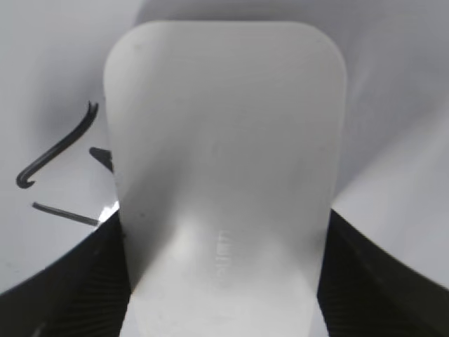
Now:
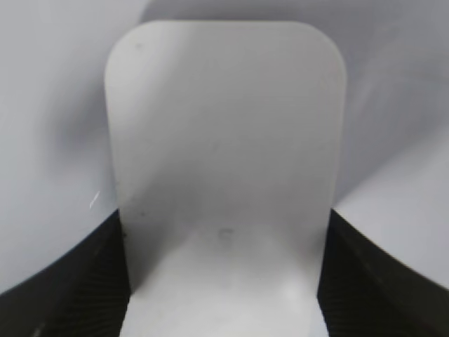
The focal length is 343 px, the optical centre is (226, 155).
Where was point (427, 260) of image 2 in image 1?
hidden
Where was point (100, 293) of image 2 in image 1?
on the gripper
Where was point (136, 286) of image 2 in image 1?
moved
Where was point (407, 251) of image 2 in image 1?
hidden
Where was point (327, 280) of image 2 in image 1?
on the gripper
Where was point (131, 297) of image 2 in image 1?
moved
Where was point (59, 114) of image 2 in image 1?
out of view
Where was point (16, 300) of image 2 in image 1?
on the gripper
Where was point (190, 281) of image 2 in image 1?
hidden
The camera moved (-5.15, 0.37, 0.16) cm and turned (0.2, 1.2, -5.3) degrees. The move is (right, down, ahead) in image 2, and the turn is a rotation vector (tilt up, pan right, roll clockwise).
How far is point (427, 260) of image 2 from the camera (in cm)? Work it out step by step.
In image 1: hidden, so can't triangulate
Depth by eye ≈ 16.6 cm
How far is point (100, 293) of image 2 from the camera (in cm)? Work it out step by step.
In image 1: it moves with the camera, so can't triangulate
Depth by eye ≈ 8.4 cm
